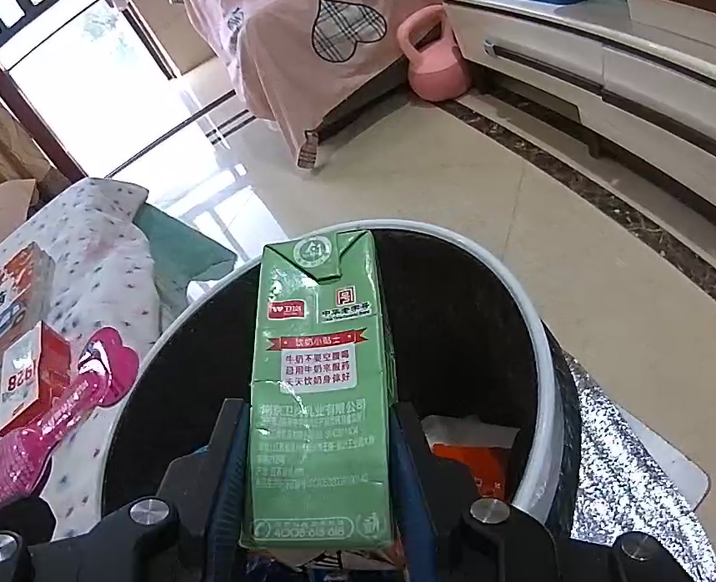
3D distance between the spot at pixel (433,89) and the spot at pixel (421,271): 1.2 m
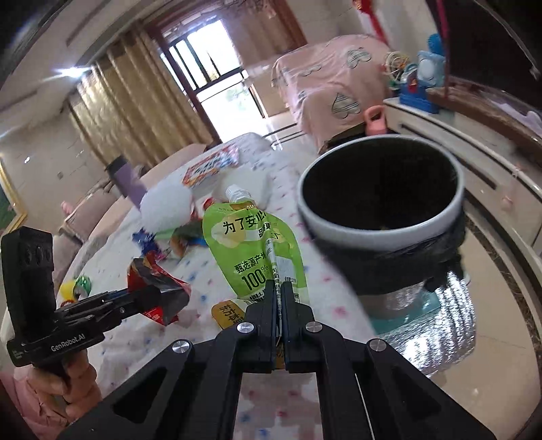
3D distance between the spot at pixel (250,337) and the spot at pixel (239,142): 0.6 m
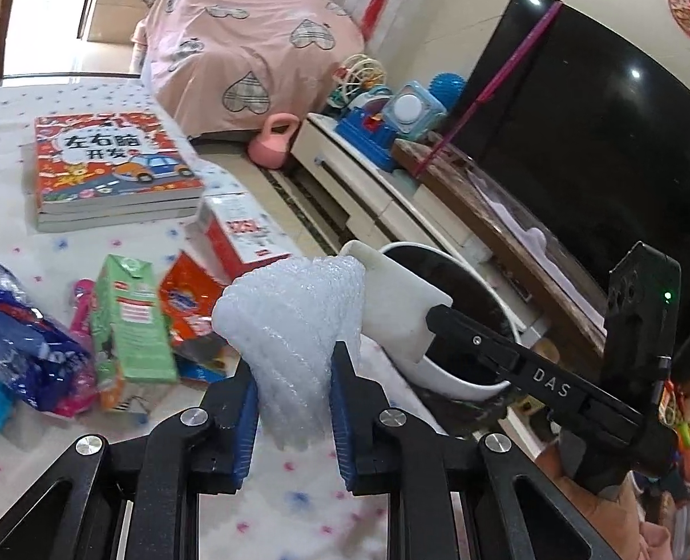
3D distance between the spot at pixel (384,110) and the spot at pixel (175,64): 0.9 m
